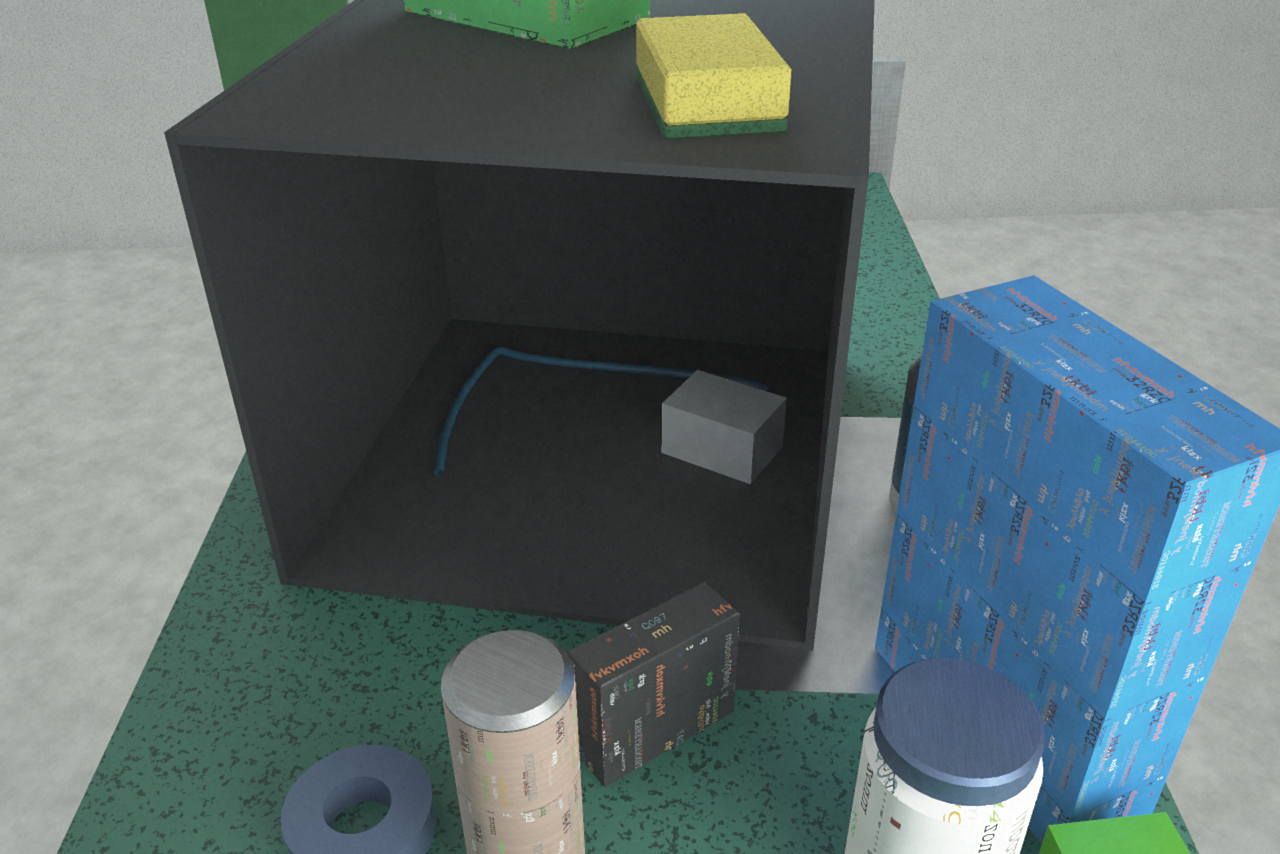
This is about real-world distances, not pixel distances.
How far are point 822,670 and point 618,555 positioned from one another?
0.145 metres

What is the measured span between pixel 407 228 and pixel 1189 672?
22.87 inches

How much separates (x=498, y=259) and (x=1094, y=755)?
58.2cm

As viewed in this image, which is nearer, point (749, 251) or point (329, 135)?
point (329, 135)

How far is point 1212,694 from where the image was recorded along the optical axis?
1.753 m

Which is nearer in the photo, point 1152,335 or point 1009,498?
point 1009,498

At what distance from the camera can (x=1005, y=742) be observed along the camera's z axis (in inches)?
16.15

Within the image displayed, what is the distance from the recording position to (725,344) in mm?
898

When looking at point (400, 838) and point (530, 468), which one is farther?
point (530, 468)

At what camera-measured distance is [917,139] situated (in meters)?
3.033

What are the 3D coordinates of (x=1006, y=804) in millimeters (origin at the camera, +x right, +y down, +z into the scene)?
(133, 137, 408)

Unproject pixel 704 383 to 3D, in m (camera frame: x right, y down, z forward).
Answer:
(0.044, -0.030, 0.776)

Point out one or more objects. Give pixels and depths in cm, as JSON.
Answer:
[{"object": "jar", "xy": [947, 763], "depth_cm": 40.3}, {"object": "block", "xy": [723, 426], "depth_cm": 73.7}]

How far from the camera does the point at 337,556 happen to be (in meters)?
0.694

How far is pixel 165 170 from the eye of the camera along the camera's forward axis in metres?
2.937

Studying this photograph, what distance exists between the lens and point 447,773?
0.569 m

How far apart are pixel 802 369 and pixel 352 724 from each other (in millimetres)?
437

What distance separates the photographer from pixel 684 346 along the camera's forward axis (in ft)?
2.940
